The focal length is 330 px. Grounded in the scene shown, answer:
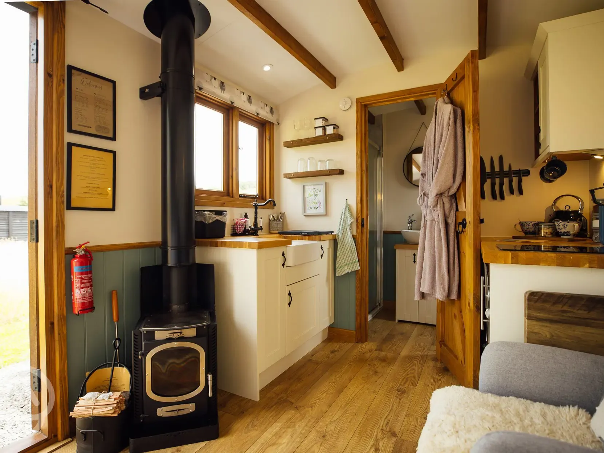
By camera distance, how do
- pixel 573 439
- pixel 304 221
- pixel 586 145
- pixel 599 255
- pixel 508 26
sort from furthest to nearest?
1. pixel 304 221
2. pixel 508 26
3. pixel 586 145
4. pixel 599 255
5. pixel 573 439

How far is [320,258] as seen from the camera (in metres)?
2.80

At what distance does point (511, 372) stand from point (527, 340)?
27cm

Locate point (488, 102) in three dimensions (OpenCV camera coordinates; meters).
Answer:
(1.46, -0.97, 2.62)

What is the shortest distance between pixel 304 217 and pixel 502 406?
2.39 m

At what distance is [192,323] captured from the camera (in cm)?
171

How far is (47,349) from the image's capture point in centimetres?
161

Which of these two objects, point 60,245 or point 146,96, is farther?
point 146,96

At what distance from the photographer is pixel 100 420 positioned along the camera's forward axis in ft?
5.02

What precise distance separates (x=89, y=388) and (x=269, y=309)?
3.41 feet

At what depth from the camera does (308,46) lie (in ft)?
8.53

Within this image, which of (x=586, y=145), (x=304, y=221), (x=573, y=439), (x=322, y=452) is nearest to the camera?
(x=573, y=439)

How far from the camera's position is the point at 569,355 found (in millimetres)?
1102

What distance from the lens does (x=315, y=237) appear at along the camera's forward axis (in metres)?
2.82

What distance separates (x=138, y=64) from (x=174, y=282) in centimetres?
137

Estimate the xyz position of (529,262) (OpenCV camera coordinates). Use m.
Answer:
(0.91, 0.15, 1.35)

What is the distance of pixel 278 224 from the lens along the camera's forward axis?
3.21m

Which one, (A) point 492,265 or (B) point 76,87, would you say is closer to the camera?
(A) point 492,265

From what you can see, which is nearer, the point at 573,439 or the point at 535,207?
the point at 573,439

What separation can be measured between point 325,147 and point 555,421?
8.56 feet

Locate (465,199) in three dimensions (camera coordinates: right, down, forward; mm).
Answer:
(1018, -166, 2077)

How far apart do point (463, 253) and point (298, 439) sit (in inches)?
57.2

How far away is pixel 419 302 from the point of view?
3.54 metres
